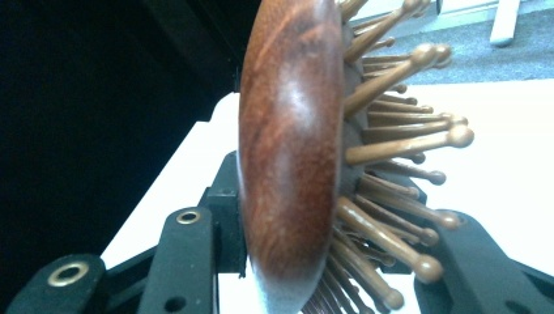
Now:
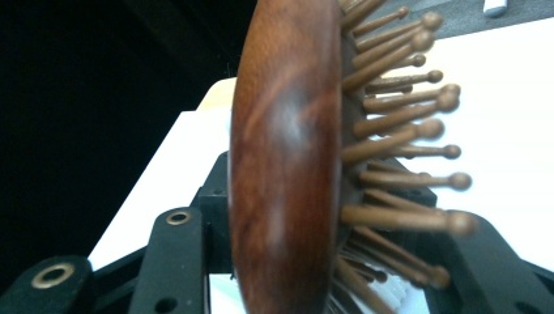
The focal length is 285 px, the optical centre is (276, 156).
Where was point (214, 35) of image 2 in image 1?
[226, 38]
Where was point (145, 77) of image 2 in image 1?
[156, 75]
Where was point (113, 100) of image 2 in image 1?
[122, 95]
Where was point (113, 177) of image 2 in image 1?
[116, 170]
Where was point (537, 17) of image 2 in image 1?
[541, 51]
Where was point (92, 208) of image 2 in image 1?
[93, 200]
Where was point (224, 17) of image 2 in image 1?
[237, 21]
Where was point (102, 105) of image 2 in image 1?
[112, 99]
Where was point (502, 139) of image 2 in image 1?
[501, 193]
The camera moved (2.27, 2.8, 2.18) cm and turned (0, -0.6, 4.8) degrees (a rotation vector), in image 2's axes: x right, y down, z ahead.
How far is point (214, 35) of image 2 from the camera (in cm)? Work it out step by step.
Same point in image 1: (226, 38)
Lens distortion: small
With the camera's turn undone = (226, 38) rotated by (0, 0.6, -4.8) degrees = (219, 43)
Parallax in y = 43 - 35 = 8 px, too small to triangulate
Depth: about 137.5 cm
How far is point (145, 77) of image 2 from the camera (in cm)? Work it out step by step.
Same point in image 1: (156, 75)
Lens distortion: small
With the camera's turn undone = (156, 75) rotated by (0, 0.6, -4.8) degrees = (153, 86)
Parallax in y = 86 - 77 = 9 px, too small to triangulate
Depth: about 113.8 cm
